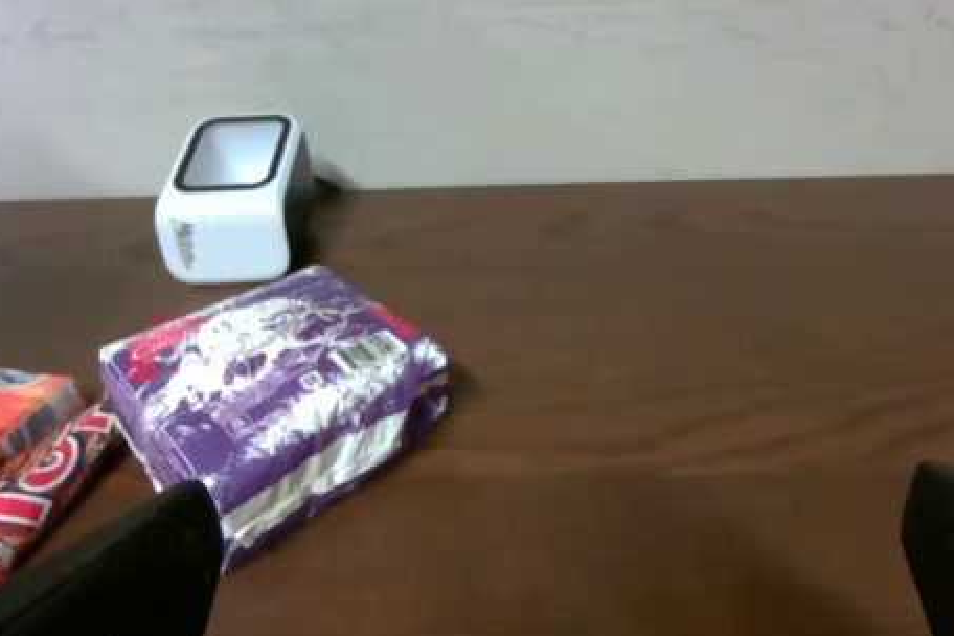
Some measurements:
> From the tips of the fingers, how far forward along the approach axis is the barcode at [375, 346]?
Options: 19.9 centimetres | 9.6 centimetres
19.9 centimetres
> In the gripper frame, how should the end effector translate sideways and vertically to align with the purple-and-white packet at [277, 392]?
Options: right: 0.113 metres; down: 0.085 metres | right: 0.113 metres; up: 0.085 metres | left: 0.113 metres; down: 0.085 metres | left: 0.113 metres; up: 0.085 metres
left: 0.113 metres; down: 0.085 metres
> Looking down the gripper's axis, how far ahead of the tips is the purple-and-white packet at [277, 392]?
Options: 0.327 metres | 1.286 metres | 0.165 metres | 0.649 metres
0.165 metres
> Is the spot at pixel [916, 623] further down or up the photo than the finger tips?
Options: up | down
down
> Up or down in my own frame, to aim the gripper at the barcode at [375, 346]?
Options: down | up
down
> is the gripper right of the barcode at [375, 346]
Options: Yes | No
Yes
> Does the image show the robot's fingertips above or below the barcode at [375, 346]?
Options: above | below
below
